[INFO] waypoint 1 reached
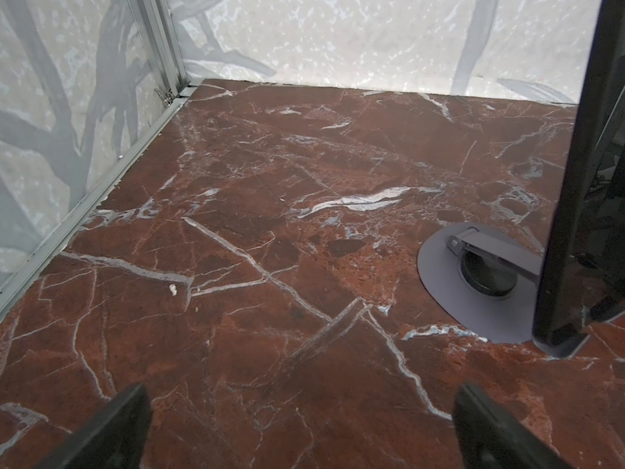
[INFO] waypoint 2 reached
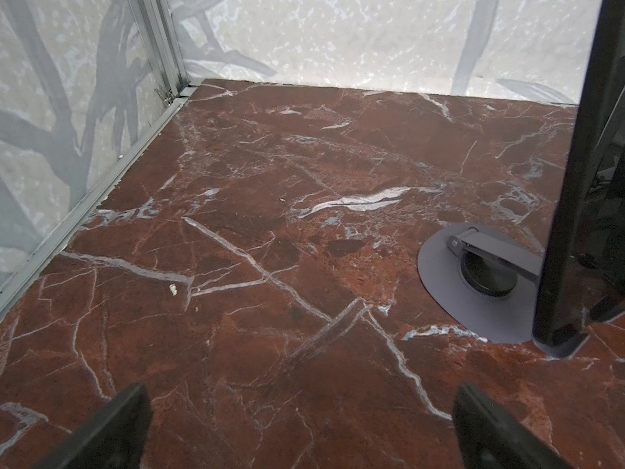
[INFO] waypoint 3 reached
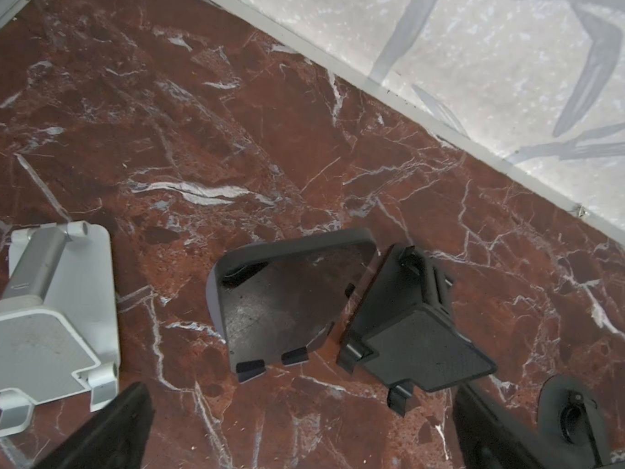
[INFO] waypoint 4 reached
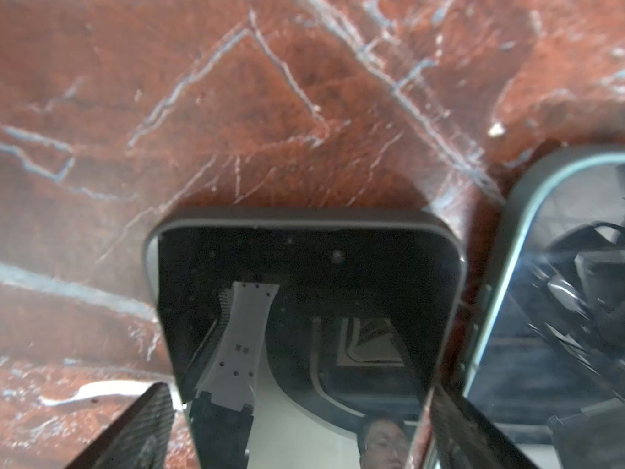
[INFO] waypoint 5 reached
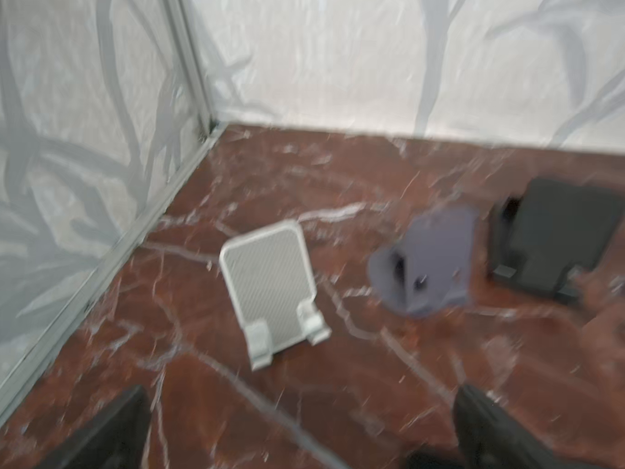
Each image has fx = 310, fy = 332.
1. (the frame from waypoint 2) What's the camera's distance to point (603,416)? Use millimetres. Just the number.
161
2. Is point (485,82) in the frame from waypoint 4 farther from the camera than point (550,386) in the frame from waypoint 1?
no
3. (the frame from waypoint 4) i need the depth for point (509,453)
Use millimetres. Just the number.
69
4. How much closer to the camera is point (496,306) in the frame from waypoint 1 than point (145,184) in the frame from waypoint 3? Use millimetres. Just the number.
69
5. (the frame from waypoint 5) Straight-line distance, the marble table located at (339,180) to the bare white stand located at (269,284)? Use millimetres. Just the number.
228
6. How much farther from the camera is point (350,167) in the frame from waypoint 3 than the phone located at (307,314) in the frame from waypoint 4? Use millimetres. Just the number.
246
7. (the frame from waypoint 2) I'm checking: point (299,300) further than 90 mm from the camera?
yes
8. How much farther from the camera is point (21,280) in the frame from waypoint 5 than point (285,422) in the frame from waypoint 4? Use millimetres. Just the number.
217
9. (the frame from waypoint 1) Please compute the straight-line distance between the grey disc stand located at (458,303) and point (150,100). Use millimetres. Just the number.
440
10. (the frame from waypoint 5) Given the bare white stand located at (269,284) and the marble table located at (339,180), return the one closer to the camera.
bare white stand
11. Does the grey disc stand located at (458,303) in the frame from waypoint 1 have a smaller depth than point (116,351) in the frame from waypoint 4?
no
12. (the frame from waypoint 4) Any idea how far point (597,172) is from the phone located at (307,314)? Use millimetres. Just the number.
68
